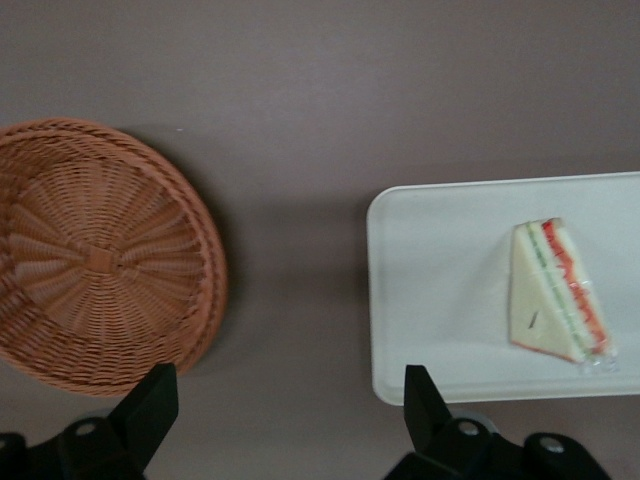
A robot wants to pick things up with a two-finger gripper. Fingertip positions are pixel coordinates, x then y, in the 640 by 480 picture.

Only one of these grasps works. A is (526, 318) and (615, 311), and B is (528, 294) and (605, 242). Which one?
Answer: A

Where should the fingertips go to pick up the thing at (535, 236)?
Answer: [[530, 352], [612, 304]]

